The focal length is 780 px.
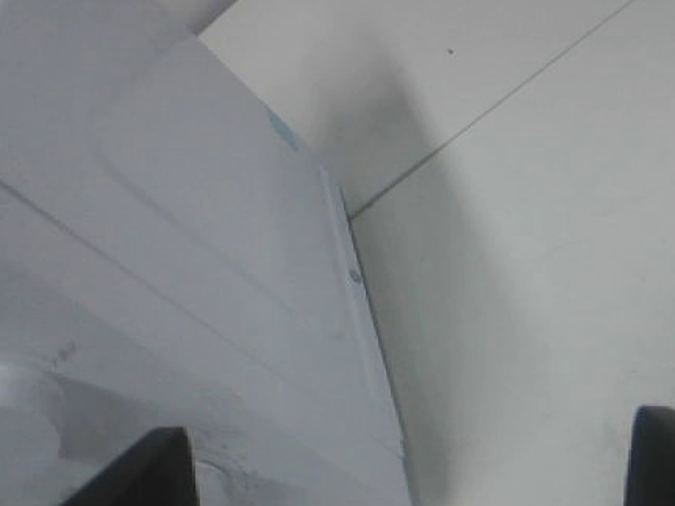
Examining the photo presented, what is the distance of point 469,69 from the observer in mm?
556

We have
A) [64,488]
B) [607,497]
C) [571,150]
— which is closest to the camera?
[64,488]

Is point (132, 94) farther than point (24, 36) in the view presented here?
Yes

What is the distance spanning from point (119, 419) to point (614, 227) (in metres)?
0.246

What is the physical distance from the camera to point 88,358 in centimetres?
26.1

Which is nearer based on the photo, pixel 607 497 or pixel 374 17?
pixel 607 497

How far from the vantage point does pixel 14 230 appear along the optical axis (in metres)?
0.245

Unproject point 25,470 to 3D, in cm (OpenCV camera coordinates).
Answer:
(-10.3, 7.2, 26.8)

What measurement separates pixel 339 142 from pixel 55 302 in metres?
0.382

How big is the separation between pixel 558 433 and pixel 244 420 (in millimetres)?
135

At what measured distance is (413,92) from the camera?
1.913ft

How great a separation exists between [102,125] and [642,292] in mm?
243

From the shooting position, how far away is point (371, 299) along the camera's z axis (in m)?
0.464

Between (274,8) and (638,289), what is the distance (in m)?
0.642

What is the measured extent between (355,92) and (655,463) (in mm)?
557

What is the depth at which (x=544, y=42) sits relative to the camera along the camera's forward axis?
1.697 feet

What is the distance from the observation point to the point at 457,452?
35.6 cm

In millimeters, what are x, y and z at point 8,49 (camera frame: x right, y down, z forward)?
(-121, -75, 303)

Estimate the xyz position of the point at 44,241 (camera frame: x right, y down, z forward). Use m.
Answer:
(-0.091, -0.004, 0.254)

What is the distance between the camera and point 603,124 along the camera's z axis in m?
0.432

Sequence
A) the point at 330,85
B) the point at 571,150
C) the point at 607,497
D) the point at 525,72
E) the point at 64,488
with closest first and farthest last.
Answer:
the point at 64,488, the point at 607,497, the point at 571,150, the point at 525,72, the point at 330,85

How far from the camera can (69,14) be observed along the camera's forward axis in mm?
364

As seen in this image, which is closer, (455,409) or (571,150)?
(455,409)
